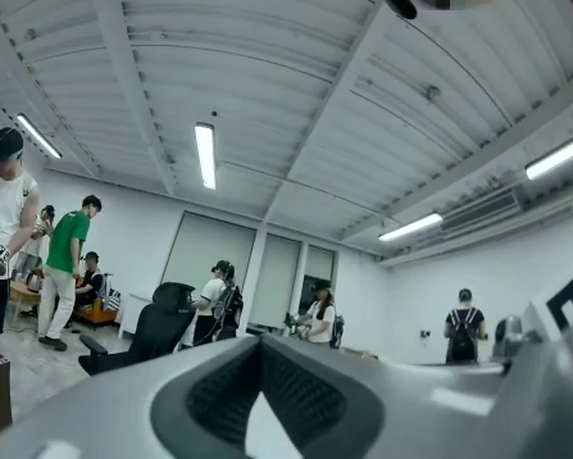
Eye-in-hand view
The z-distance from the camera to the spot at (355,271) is 4.1 m.
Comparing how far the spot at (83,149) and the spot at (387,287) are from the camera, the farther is the spot at (387,287).
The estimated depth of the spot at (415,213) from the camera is 2.9 m.
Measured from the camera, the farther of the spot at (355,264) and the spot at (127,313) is the spot at (355,264).
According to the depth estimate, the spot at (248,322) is 3.2 m from the camera.
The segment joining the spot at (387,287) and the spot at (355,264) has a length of 1.0 m.
